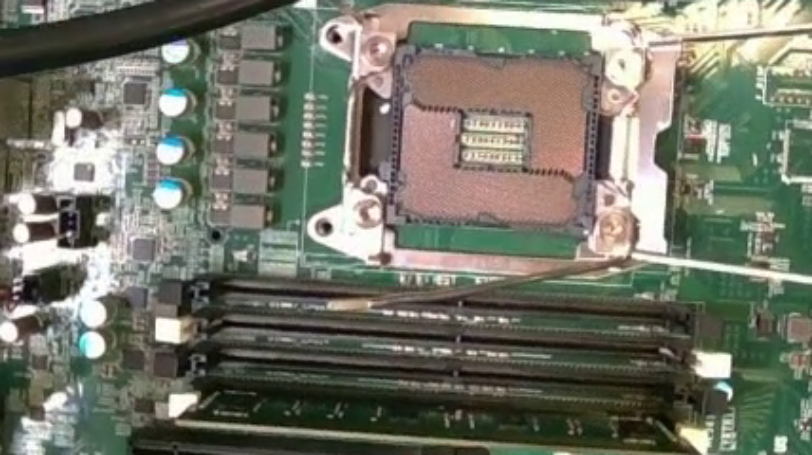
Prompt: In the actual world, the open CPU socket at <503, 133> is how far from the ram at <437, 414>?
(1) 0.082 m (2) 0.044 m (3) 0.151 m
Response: (1) 0.082 m

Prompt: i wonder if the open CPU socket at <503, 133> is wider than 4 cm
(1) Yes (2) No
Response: (1) Yes

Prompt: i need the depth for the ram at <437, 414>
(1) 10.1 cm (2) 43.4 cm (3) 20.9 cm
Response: (3) 20.9 cm

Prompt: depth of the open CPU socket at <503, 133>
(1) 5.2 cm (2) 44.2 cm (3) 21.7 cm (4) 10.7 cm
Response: (3) 21.7 cm

